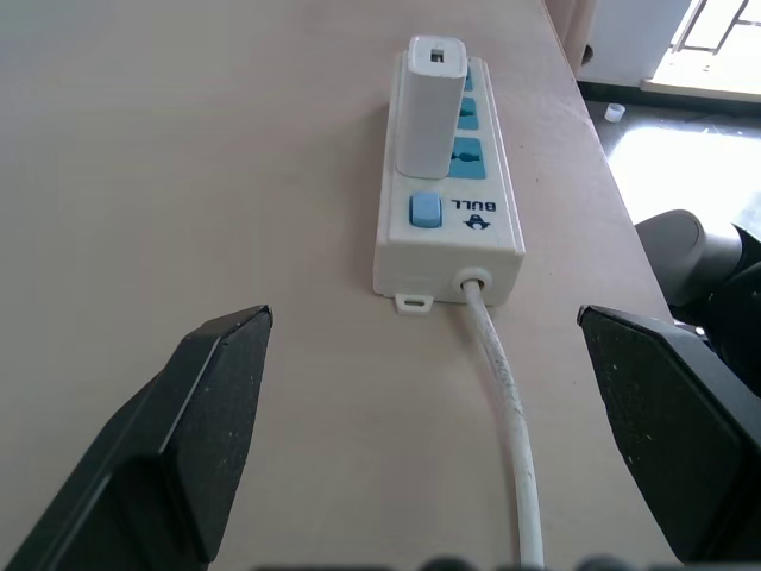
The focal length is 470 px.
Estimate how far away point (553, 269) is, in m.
0.212
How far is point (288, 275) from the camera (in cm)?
20.2
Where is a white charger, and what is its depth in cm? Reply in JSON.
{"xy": [428, 105], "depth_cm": 17.5}
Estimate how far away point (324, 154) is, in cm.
25.6
